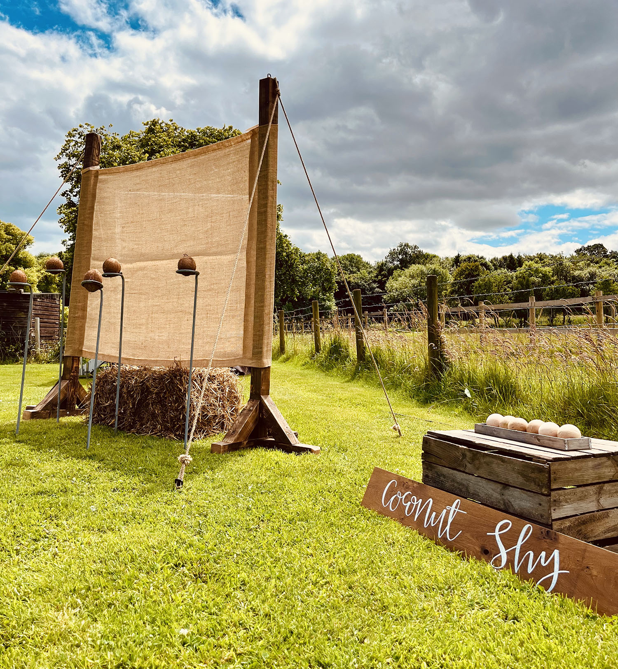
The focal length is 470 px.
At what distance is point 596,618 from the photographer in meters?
1.69

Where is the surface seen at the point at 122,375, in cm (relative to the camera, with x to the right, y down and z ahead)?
(-197, 43, 497)

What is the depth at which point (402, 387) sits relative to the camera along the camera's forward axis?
22.8ft

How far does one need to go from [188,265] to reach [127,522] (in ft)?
6.32

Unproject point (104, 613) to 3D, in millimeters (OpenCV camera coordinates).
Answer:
(-764, 1043, 1760)

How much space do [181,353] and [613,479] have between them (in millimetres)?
3661

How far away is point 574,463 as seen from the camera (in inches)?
77.9

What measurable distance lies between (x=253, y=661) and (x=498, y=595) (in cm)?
99

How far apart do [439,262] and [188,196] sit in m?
54.9

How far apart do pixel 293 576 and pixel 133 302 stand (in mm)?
3720

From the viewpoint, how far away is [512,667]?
1.49m

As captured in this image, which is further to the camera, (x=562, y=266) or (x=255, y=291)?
(x=562, y=266)

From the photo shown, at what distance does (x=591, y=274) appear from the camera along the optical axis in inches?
1320

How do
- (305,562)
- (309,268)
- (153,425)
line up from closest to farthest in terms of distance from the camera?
(305,562)
(153,425)
(309,268)

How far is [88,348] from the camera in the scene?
526cm

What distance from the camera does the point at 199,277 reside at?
450cm

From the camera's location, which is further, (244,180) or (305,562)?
(244,180)

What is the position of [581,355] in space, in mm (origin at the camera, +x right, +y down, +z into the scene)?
(2666, 205, 4605)

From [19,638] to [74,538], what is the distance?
0.74 m

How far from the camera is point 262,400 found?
4.12 m

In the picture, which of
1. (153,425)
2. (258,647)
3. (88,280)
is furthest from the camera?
(153,425)

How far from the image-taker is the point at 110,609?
5.88 feet
